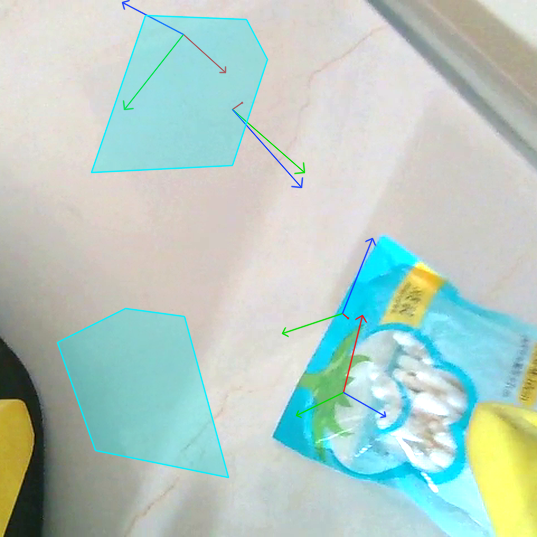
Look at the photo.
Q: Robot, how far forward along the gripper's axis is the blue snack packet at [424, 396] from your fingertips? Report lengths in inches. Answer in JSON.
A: {"estimate_in": 2.1}
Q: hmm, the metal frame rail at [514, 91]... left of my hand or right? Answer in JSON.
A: {"estimate": "right"}
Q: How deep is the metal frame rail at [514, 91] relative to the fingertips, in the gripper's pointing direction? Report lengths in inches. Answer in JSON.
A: {"estimate_in": 7.7}
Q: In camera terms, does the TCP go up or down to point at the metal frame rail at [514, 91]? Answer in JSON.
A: {"estimate": "up"}
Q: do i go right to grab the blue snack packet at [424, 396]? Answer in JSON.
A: {"estimate": true}
